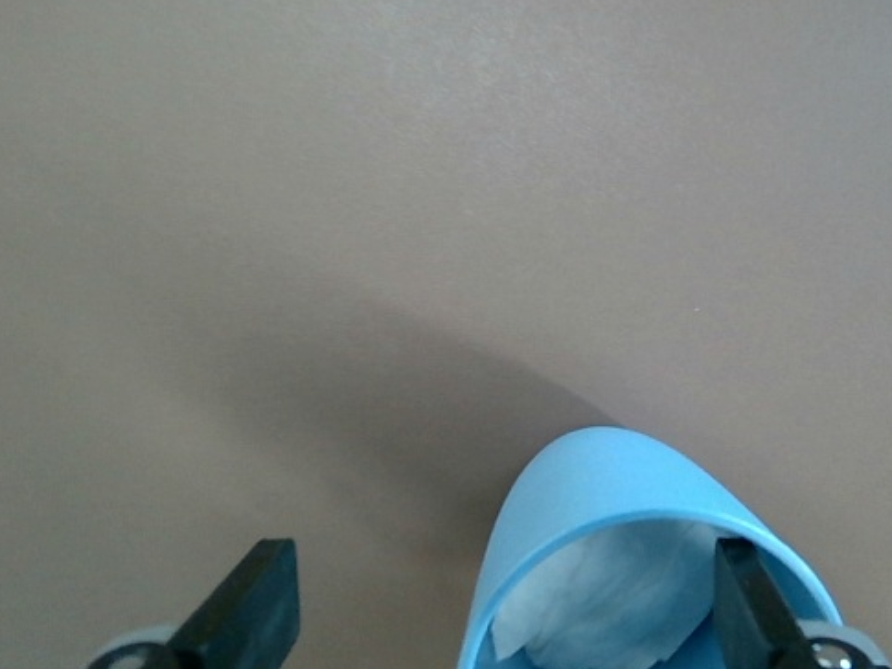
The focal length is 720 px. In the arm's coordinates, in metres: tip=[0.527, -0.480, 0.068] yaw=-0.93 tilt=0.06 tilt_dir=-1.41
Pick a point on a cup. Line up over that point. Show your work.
Cup: at (593, 519)
Going straight down, the gripper lands at: (507, 554)
Offset right in the picture ≈ 0.019 m
Offset up in the picture ≈ 0.015 m
Picture right, in the arm's axes = (cos(yaw), sin(yaw)) = (cos(-0.93), sin(-0.93)) = (0.598, -0.802)
Picture up, in the arm's axes = (-sin(yaw), cos(yaw)) = (0.802, 0.598)
Move = offset right * picture right + offset up * picture up = 0.019 * (0.598, -0.802) + 0.015 * (0.802, 0.598) = (0.023, -0.006) m
Goal = tip + move = (0.527, -0.480) + (0.023, -0.006) = (0.550, -0.486) m
Distance to move = sqrt(0.023^2 + (-0.006)^2) = 0.024 m
Lined up already (within 0.02 m)? 0.024 >= 0.02, so no
